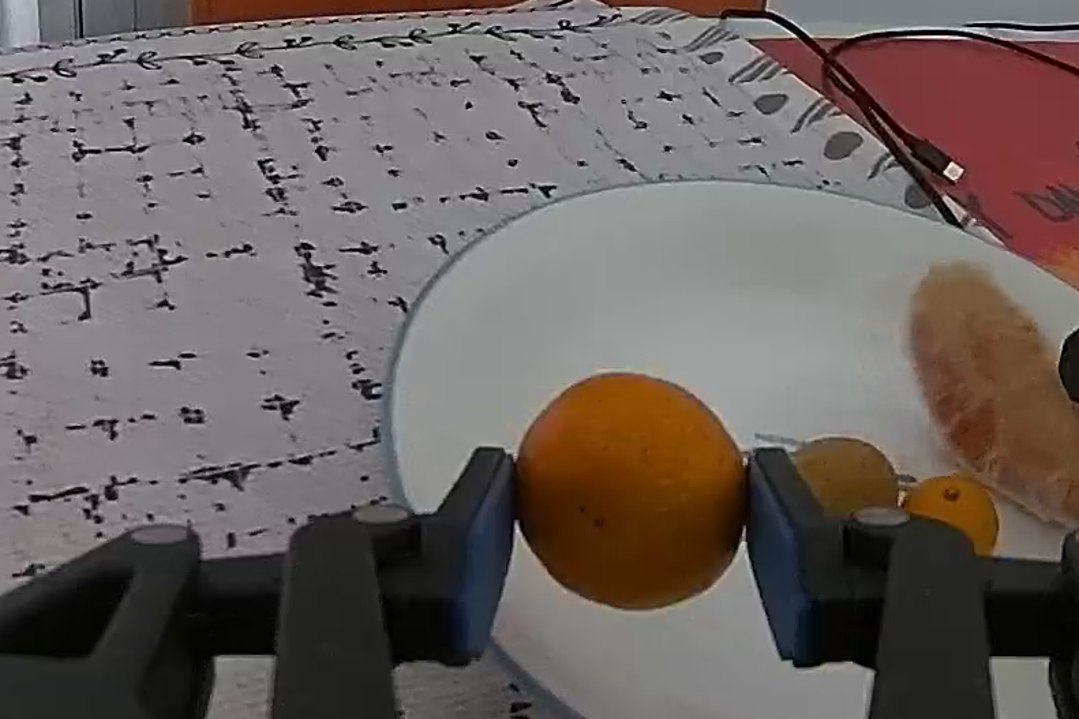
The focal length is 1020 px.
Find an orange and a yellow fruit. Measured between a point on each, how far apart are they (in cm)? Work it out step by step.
Orange: at (626, 467), depth ≈ 13.2 cm
Yellow fruit: at (846, 474), depth ≈ 21.9 cm
Gap in the image plane ≈ 5.3 cm
Depth gap = 21.9 − 13.2 = 8.7 cm
Straight-line distance = √(gap in the image plane² + depth gap²) = √(5.3² + 8.7²) = 10.2 cm
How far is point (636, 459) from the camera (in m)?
0.13
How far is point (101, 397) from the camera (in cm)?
22.7
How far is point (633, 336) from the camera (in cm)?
26.8
